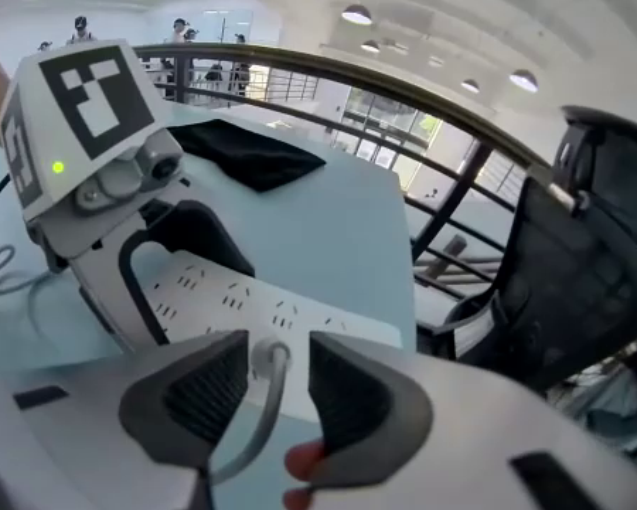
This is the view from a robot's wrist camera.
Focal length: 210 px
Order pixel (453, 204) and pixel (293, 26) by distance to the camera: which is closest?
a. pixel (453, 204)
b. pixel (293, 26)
a. pixel (453, 204)

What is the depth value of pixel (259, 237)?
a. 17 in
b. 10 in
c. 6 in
b. 10 in

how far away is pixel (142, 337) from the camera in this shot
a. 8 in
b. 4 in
b. 4 in

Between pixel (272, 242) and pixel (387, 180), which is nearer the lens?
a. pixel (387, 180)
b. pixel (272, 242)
b. pixel (272, 242)

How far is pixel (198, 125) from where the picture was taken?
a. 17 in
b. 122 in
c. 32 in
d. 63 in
a. 17 in

